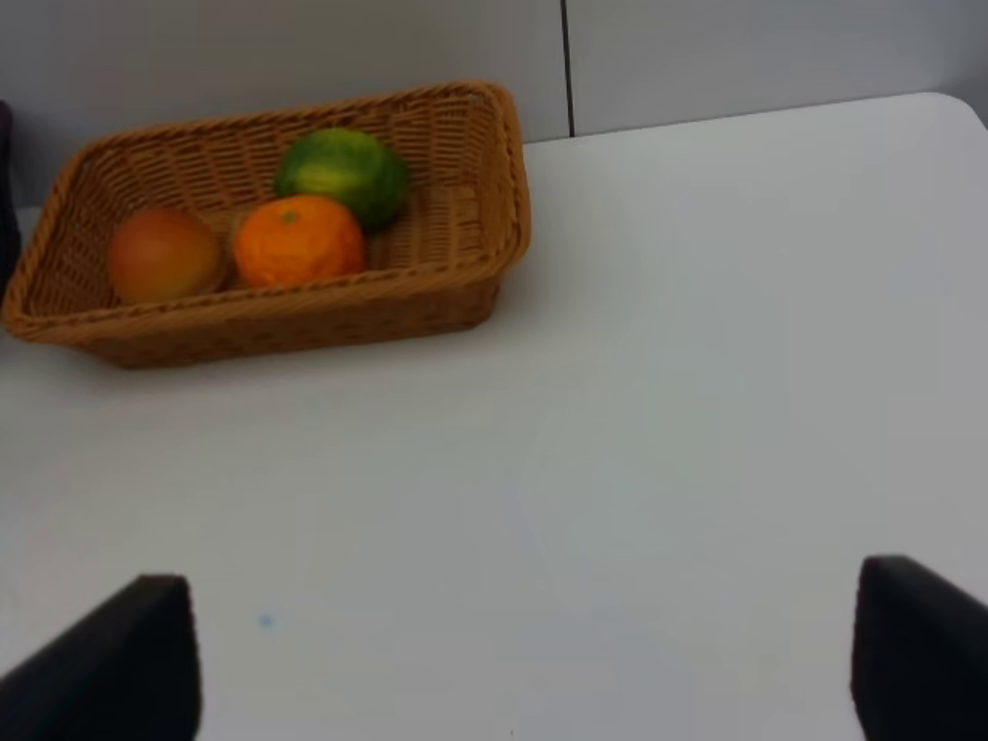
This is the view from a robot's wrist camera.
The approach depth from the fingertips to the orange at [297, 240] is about 411 mm.
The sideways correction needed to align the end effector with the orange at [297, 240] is 112 mm to the left.
